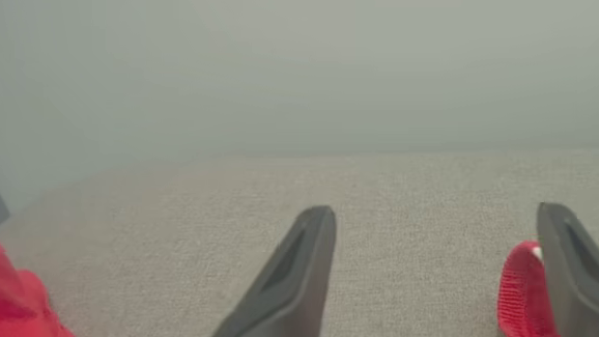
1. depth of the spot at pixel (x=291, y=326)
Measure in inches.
3.2 inches
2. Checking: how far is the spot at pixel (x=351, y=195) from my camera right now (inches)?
16.0 inches
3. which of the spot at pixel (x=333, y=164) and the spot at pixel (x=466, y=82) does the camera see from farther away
the spot at pixel (x=466, y=82)
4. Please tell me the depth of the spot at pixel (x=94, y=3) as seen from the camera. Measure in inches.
28.1 inches
